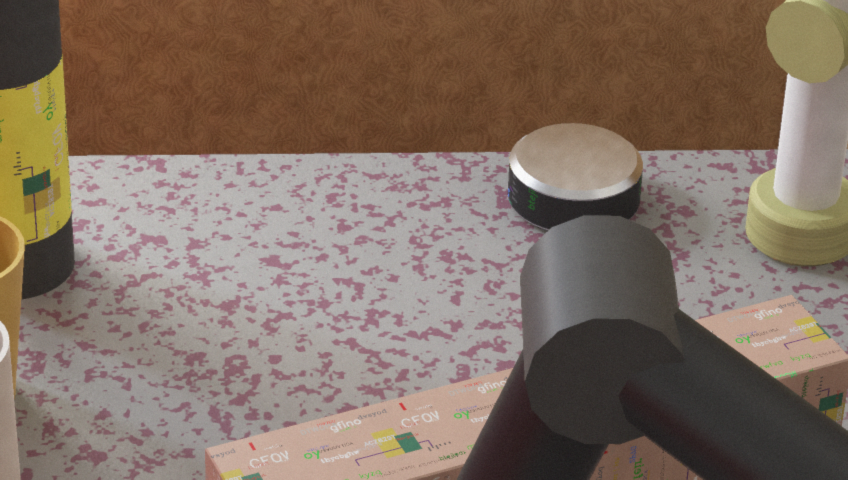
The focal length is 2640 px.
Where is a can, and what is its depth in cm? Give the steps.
Pixel: (573, 175)
Endpoints: (509, 177), (641, 177)
Size in the image = 641 - 509 = 132 px
Actual size ≈ 8.3 cm
Depth = focal length × actual size / size in the image = 2640 × 8.3 / 132 = 166.0 cm
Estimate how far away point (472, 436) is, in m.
1.220
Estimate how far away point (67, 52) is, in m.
1.876
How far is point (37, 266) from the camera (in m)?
1.590
